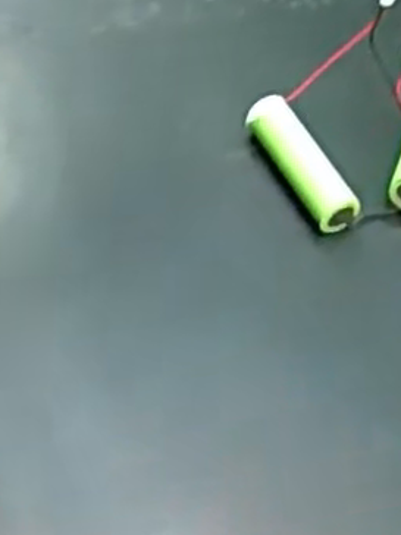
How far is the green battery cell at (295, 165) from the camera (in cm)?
34.8
